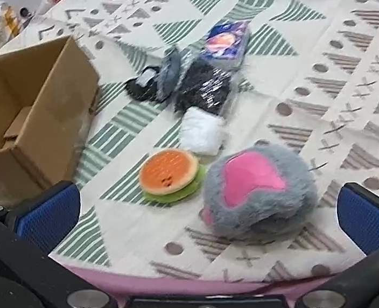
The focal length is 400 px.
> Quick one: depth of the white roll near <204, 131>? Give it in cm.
~40.0 centimetres
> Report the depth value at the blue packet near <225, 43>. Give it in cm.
~47.4 centimetres
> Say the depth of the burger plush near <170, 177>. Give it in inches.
~14.8 inches
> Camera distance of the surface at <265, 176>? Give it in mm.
~309 millimetres
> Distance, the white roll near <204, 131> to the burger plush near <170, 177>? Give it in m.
~0.060 metres
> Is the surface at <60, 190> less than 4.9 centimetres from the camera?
nope
